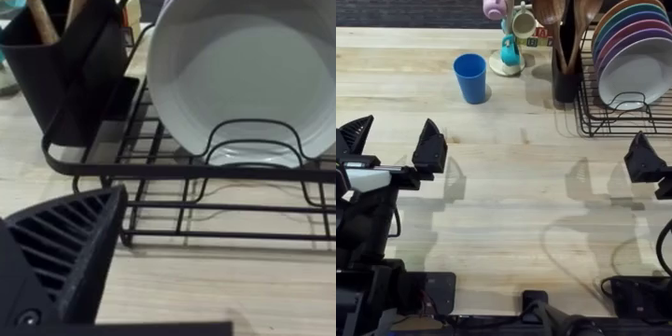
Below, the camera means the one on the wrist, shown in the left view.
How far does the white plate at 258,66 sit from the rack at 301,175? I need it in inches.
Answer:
5.4 inches
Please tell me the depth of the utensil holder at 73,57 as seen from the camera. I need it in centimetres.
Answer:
36.7 centimetres
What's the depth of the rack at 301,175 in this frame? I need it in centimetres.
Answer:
27.0 centimetres
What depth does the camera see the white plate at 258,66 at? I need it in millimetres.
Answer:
375 millimetres
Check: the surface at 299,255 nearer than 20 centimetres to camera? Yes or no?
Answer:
no
